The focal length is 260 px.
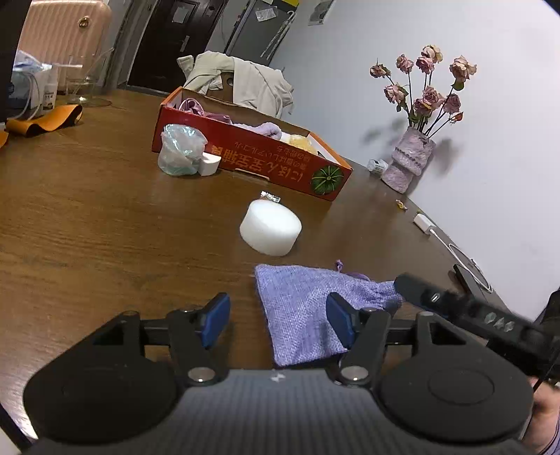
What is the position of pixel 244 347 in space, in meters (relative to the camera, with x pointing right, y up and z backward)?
(-0.024, -0.078, -0.167)

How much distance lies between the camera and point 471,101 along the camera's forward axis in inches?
26.33

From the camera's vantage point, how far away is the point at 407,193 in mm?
931

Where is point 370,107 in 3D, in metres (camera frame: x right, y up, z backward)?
(0.459, 0.643, -1.168)

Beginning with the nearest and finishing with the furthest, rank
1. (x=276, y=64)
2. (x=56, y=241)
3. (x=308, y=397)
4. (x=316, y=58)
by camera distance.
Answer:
(x=308, y=397), (x=56, y=241), (x=316, y=58), (x=276, y=64)

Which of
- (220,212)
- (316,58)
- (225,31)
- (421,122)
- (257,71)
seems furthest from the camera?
(225,31)

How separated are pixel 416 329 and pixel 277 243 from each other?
0.181m

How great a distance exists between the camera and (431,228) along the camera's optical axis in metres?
0.611

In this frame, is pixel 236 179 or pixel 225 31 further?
pixel 225 31

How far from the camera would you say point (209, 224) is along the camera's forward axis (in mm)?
261

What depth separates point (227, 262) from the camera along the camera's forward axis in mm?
227

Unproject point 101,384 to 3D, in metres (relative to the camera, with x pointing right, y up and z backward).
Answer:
(-0.044, -0.037, -0.045)

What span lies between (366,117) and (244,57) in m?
2.137

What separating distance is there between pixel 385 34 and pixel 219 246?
1551 millimetres

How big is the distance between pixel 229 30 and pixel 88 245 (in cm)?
482.1

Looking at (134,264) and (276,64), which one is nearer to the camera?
(134,264)

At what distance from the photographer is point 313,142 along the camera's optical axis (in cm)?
57.1

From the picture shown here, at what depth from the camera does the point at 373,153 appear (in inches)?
44.21

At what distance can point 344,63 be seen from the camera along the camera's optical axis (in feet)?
4.563

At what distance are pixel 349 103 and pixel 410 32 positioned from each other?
574 mm

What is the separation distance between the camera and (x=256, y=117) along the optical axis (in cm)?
54.2

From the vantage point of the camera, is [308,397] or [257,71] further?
[257,71]

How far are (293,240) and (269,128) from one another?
28.7 cm
